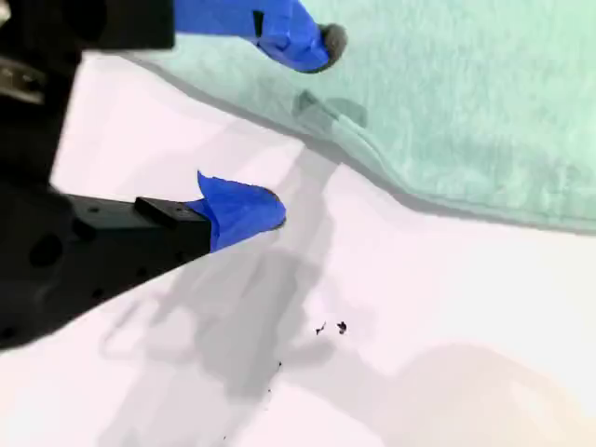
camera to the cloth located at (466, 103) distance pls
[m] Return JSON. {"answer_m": 0.170}
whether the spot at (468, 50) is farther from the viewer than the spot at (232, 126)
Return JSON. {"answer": false}
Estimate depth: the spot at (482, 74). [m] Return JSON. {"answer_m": 0.172}
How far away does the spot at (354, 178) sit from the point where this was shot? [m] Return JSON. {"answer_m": 0.184}
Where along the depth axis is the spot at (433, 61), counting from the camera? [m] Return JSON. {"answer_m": 0.177}
